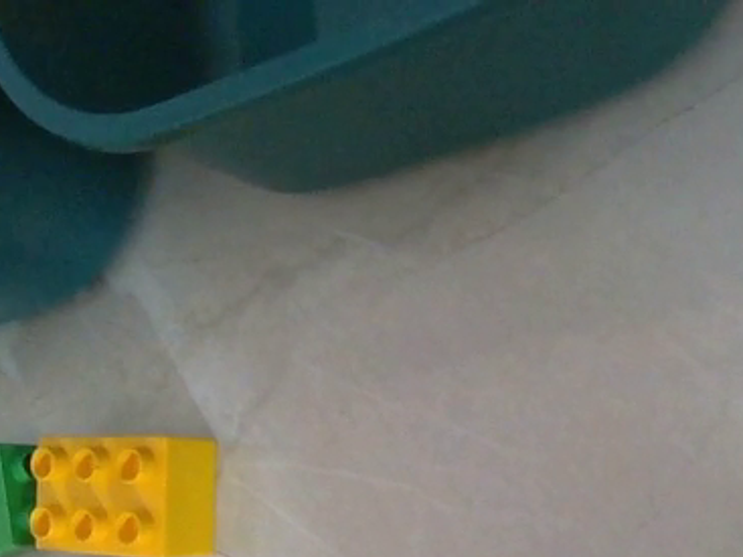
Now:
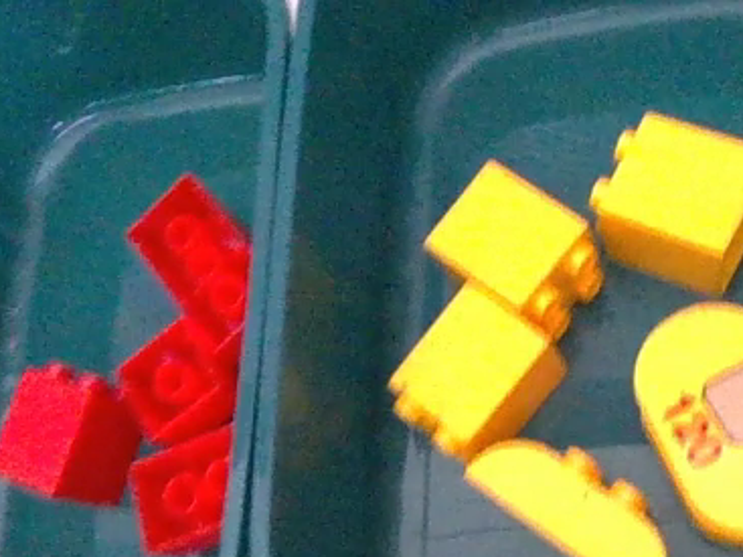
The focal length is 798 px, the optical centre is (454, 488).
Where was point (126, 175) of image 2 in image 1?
out of view
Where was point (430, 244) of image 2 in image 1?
out of view
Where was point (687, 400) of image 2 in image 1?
out of view
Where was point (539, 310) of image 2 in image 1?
out of view
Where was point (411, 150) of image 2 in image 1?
out of view
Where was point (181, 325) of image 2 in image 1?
out of view
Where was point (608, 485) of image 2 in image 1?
out of view
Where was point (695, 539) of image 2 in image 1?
out of view
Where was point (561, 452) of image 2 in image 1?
out of view
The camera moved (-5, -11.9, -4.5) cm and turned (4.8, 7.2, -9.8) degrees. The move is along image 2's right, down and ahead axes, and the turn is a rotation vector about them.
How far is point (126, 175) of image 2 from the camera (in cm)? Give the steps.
In image 1: out of view, so can't triangulate
Depth by eye ≈ 31.7 cm
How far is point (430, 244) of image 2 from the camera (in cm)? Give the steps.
In image 1: out of view, so can't triangulate
Depth by eye ≈ 23.7 cm
